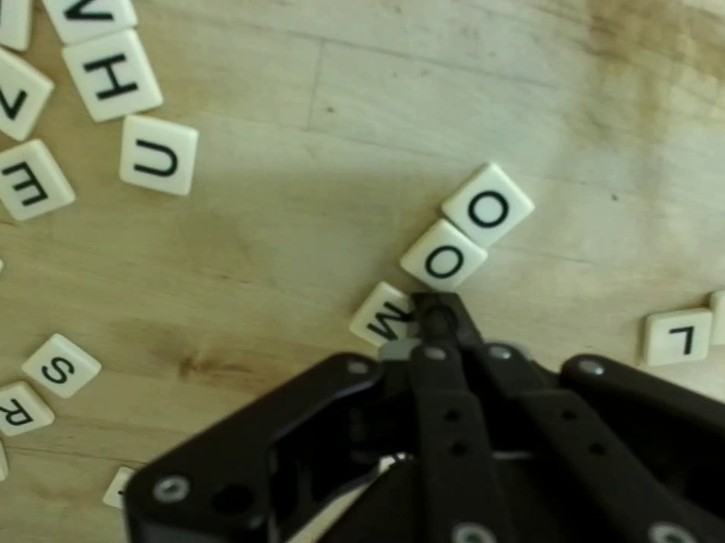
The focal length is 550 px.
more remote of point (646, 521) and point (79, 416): Point (79, 416)
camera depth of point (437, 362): 0.124 m
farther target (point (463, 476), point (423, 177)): Point (423, 177)
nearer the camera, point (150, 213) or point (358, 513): Point (358, 513)
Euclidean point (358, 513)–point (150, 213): 0.109 m
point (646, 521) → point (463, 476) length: 0.023 m
